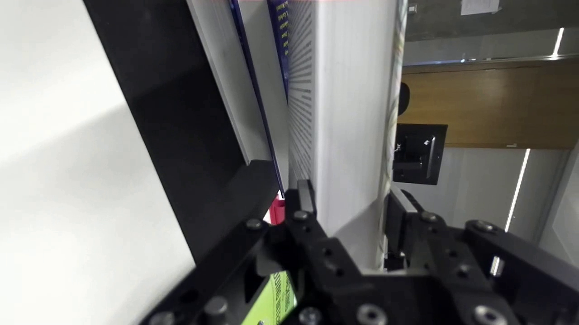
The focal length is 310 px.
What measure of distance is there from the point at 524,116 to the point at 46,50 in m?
4.46

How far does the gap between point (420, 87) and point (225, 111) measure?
385.1 centimetres

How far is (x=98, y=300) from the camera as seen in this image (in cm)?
22.4

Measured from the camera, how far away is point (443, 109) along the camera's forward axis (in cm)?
376.8

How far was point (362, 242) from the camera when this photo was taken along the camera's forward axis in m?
0.16

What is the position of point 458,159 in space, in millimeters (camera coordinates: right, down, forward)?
(2359, -40, 4209)

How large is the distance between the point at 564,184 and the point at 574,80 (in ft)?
4.39

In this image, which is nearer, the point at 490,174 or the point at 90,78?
the point at 90,78

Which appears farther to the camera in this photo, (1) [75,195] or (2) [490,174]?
(2) [490,174]

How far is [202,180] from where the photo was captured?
1.092 ft

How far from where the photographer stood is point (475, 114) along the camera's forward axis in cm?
369.2

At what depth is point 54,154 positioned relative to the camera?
7.52 inches

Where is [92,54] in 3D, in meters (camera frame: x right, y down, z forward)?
(-0.131, -0.073, 0.211)

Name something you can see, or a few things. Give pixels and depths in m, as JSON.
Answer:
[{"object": "white book", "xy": [350, 104], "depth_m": 0.139}, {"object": "white counter", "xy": [54, 149], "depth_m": 0.191}, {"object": "blue book", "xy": [265, 68], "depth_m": 0.343}, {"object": "black mat", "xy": [176, 135], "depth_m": 0.292}, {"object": "green book", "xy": [274, 293], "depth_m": 0.411}]

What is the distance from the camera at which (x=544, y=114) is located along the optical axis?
11.426 feet

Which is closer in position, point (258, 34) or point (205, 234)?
point (258, 34)

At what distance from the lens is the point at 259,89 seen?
1.112 feet

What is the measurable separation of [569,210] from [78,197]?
499.0 centimetres
